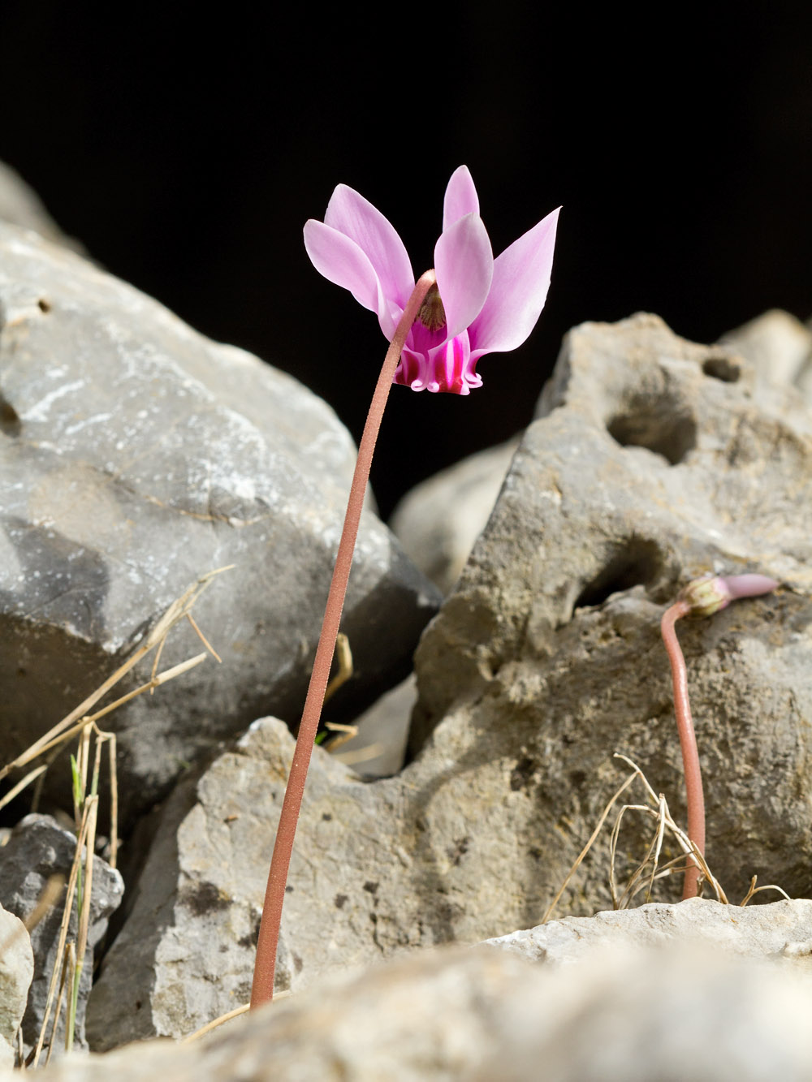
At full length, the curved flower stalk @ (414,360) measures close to 4.0 inches.
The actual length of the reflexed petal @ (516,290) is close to 0.8 inches.
